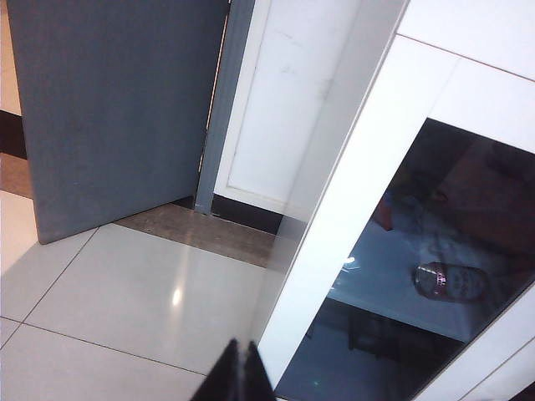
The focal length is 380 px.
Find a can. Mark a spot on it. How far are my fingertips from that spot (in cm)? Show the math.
Where the fingertips would meet: pixel (237, 353), depth ≈ 9.5 cm
Can: pixel (451, 282), depth ≈ 65.8 cm
Forward = object depth - fingertip depth = 65.8 - 9.5 = 56.3 cm
Right of the fingertips ≈ 31.5 cm
Down from the fingertips ≈ 10.3 cm
Total distance = sqrt(forward^2 + right^2 + down^2) = sqrt(56.3^2 + 31.5^2 + 10.3^2) = 65.3 cm
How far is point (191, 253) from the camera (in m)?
1.252
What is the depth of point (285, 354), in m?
0.736
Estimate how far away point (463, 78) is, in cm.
39.8
